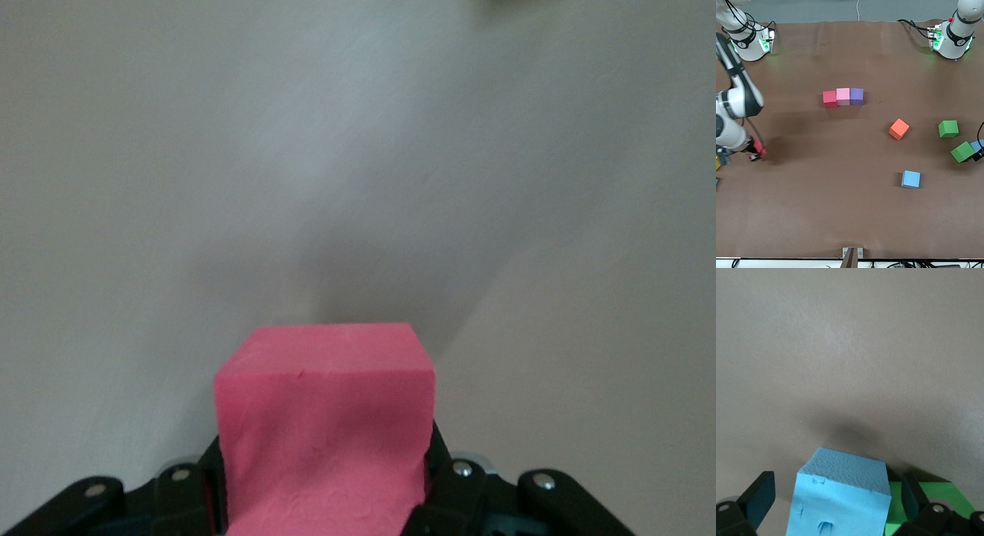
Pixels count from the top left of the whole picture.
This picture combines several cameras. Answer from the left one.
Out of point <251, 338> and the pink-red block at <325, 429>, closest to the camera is the pink-red block at <325, 429>.
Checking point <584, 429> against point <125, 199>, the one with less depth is point <125, 199>.
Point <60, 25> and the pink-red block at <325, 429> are 21.4 centimeters apart.
